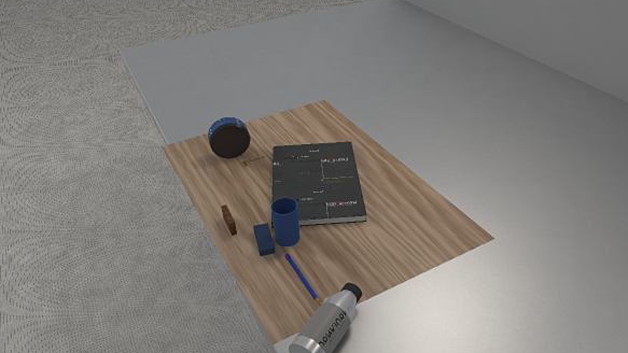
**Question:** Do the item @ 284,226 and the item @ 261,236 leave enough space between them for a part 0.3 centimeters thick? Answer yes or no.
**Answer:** Yes

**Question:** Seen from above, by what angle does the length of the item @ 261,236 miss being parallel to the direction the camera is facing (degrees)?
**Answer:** ~12 deg

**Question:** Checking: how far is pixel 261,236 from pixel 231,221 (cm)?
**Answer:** ~6.0 centimeters

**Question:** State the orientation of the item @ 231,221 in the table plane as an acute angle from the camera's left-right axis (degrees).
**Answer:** ~66 deg

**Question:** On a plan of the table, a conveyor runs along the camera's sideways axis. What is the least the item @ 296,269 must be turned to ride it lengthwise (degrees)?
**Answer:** ~63 deg

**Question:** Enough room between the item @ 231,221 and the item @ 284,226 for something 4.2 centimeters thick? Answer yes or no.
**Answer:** Yes

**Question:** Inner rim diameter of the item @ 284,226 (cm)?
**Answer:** ~4.2 centimeters

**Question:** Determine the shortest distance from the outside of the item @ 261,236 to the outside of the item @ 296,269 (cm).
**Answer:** ~1.9 centimeters

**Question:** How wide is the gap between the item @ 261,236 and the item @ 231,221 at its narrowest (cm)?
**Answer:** ~2.9 centimeters

